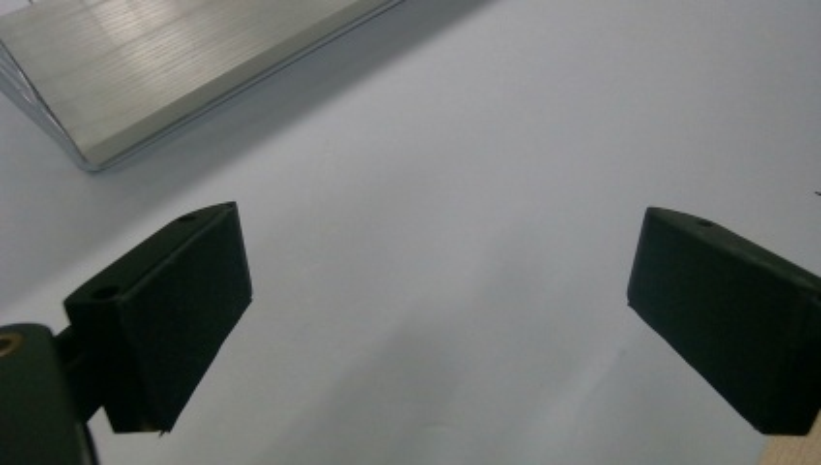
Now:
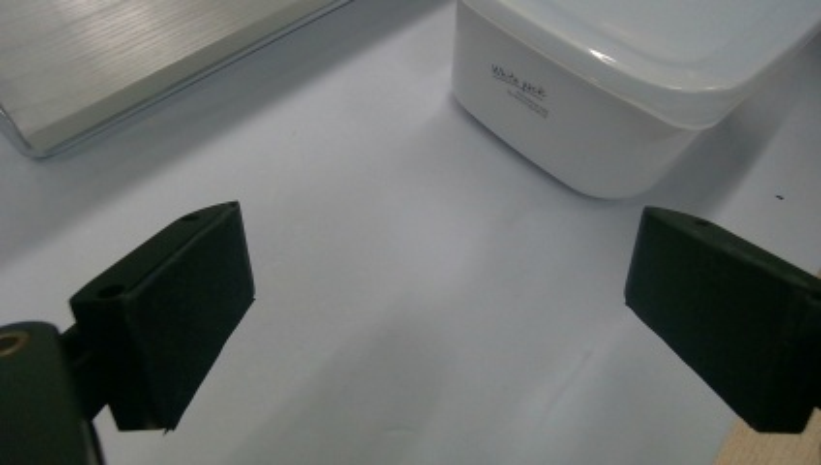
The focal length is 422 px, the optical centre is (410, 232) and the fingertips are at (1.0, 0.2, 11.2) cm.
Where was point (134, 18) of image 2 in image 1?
[177, 39]
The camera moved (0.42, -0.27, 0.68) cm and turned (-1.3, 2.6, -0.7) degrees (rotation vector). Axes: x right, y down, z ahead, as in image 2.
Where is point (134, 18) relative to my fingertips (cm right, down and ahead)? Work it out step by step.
In image 1: (177, 39)
Lens distortion: small
Without the rotation = (177, 39) rotated by (1.3, -2.6, 0.7) degrees = (151, 19)
Disparity in x = 151 - 134 = 17 px
Pixels from centre = 151 - 410 = -259 px
Depth = (focal length · move right - pixels from centre · move ahead) / disparity = (422 · 0.42 - (-259) · 0.68) / 17 = (177.24 - (-176.12)) / 17 = 353.36 / 17 = 20.8 cm
Right of the camera ≈ -13.8 cm
Down from the camera ≈ -10.7 cm
Offset = (right, down, depth) - fingertips = (-13.8, -10.7, 20.8) - (1.0, 0.2, 11.2) = (-14.8, -10.9, 9.6) cm
Would the fingertips close on that exact spot? no
